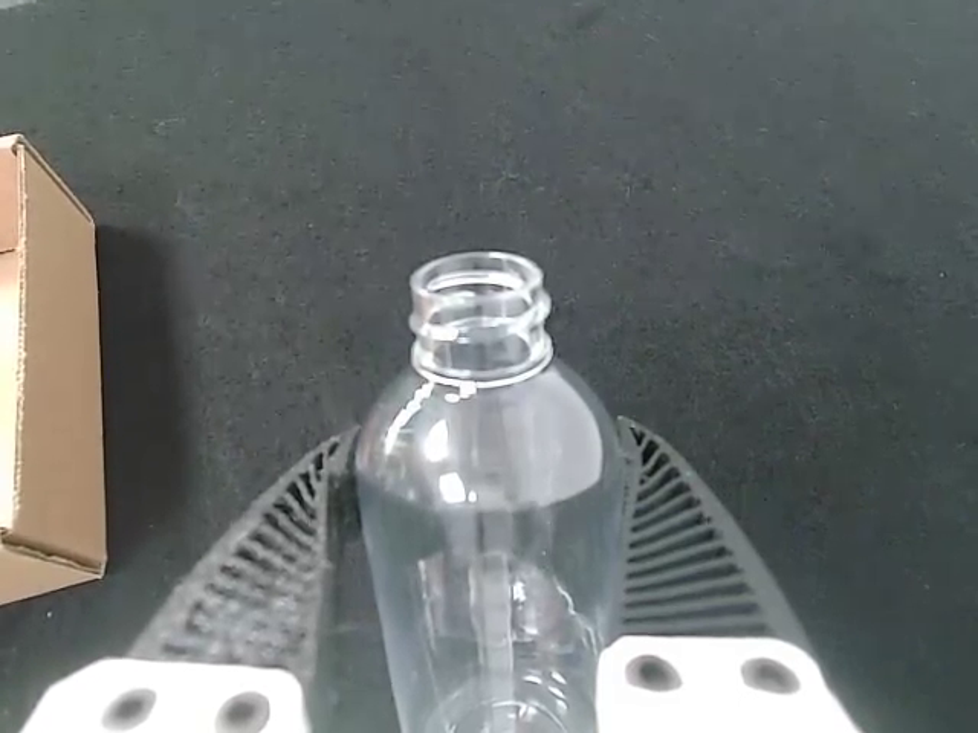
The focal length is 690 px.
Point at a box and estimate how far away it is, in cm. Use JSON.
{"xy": [46, 382], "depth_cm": 22.0}
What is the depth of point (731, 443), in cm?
23.2
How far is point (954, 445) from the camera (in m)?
0.224
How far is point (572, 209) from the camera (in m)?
0.281
